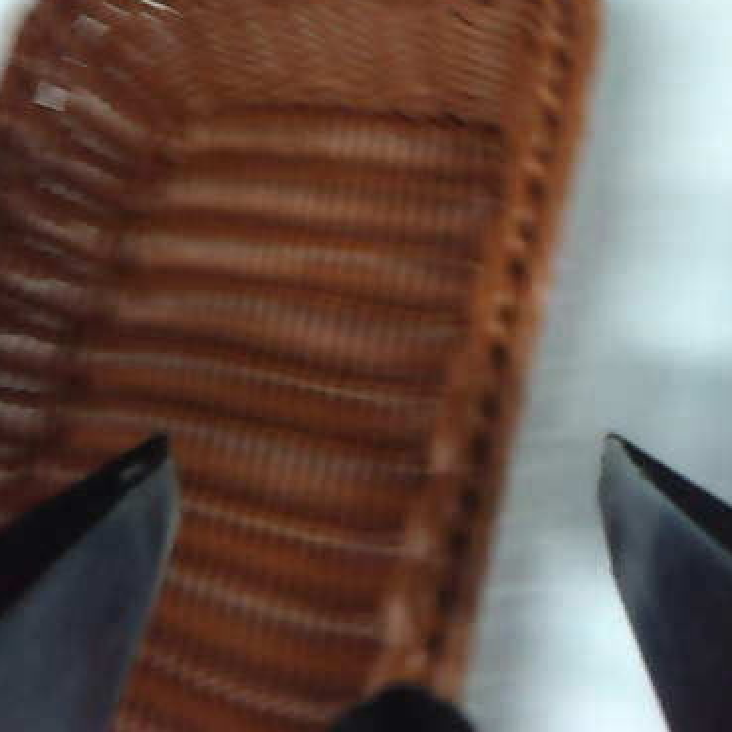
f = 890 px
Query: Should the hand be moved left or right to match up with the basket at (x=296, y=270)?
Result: left
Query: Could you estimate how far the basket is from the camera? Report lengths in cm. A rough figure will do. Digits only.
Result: 30
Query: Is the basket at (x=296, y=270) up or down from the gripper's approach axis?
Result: down
